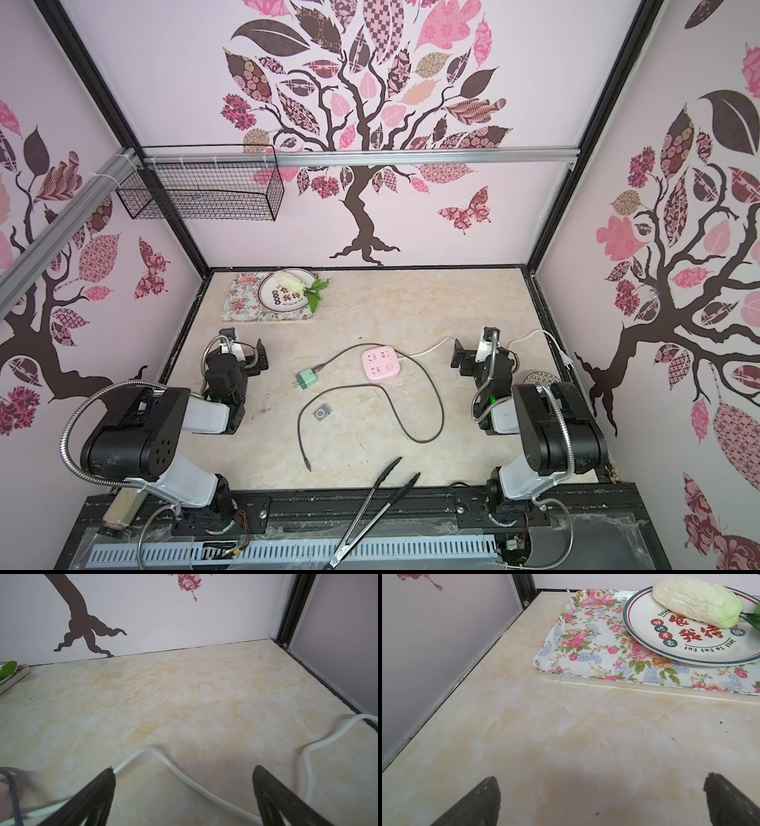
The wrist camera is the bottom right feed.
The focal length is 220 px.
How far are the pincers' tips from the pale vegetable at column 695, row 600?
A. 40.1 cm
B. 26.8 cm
B.
